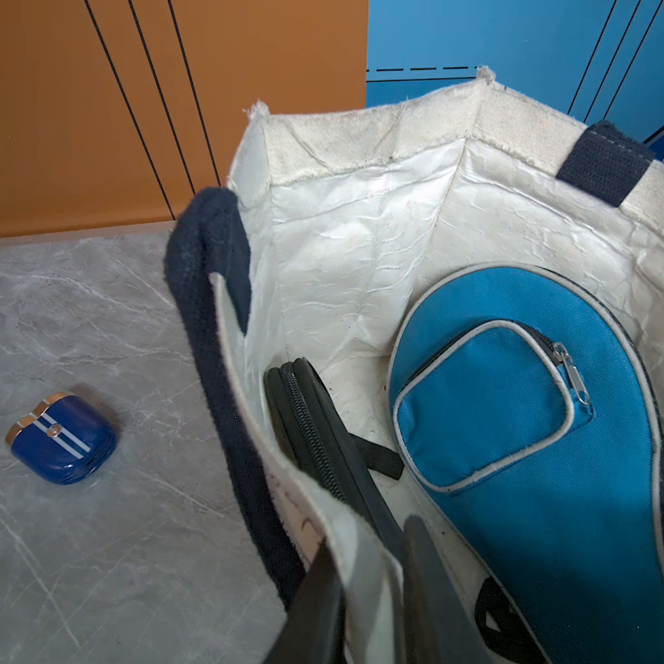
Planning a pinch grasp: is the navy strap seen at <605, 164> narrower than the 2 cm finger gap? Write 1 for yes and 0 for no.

0

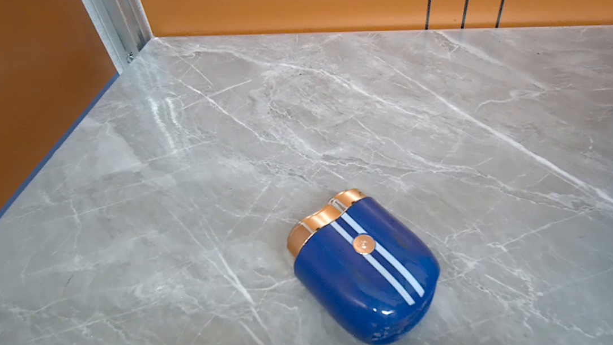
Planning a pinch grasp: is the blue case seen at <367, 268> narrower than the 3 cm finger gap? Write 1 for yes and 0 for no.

0

